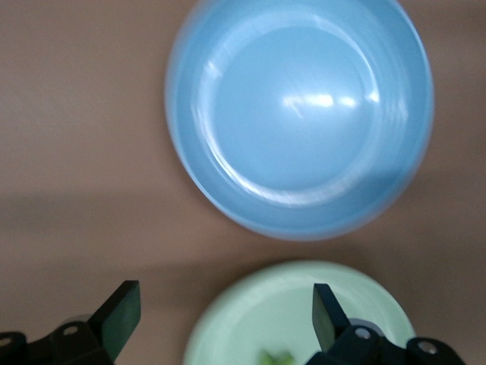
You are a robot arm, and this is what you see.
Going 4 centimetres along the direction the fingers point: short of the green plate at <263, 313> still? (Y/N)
Y
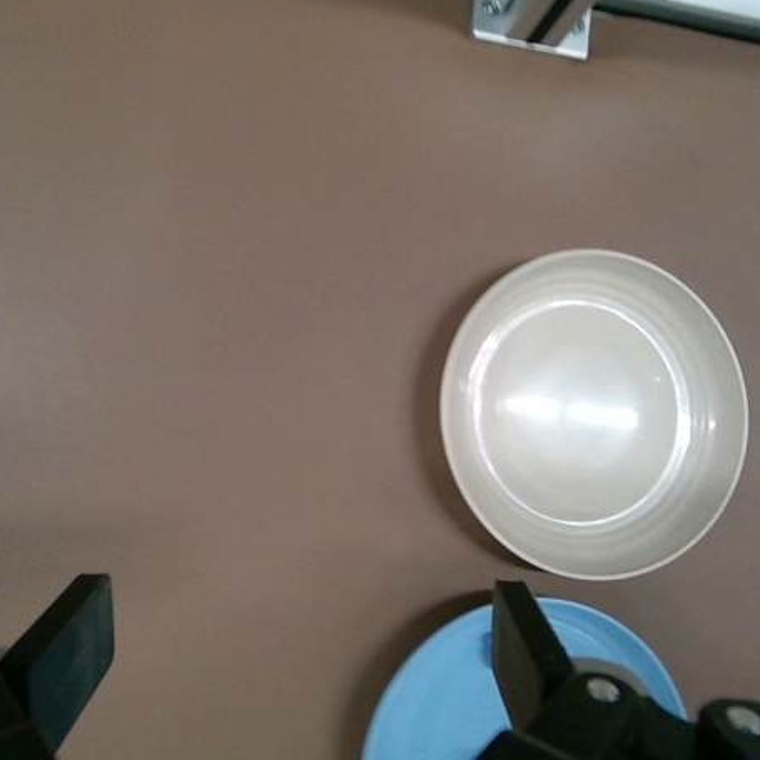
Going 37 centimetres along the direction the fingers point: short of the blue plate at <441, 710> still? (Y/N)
N
